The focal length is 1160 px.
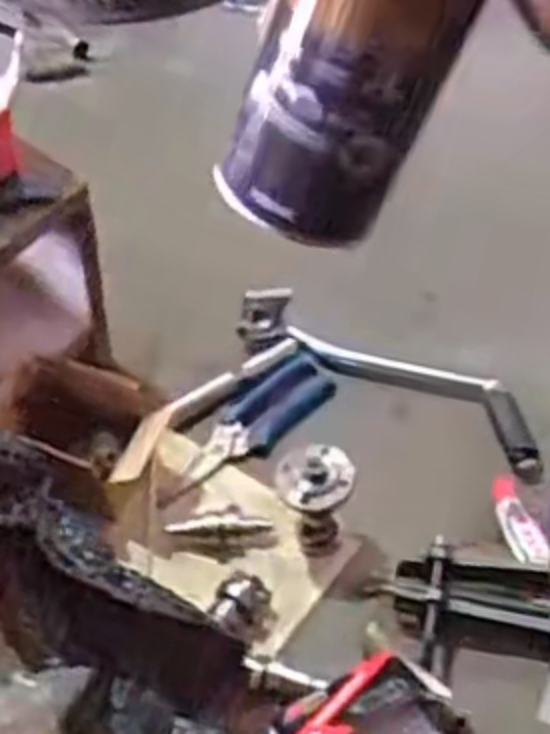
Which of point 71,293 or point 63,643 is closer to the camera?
point 63,643

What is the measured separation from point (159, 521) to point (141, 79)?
0.650m

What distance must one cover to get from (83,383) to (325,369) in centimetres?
20.9

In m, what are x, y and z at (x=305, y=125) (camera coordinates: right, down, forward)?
(0.010, -0.081, 0.381)

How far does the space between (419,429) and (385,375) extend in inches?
4.06

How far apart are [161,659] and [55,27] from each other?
0.833 m

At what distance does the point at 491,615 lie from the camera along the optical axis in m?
0.830

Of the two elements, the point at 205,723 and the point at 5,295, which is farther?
the point at 5,295

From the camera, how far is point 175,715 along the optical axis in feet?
2.648

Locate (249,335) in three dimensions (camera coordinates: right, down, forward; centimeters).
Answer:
(-2.3, -2.9, 101.3)

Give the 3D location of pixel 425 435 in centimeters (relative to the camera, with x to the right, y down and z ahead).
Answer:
(13.7, 6.1, 107.3)

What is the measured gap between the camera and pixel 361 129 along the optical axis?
0.381m

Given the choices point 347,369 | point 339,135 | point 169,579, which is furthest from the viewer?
point 347,369

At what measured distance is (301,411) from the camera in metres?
0.972

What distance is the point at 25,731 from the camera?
0.748 metres

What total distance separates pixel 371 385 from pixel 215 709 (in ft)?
1.108

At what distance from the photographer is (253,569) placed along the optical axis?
2.973 feet

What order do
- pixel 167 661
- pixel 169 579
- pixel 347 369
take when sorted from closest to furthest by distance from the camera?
pixel 167 661 → pixel 169 579 → pixel 347 369

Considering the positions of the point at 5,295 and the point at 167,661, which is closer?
the point at 167,661

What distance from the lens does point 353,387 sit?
1.040m

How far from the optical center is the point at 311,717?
0.737m

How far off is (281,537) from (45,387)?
0.739 ft

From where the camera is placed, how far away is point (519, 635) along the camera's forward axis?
2.699 ft
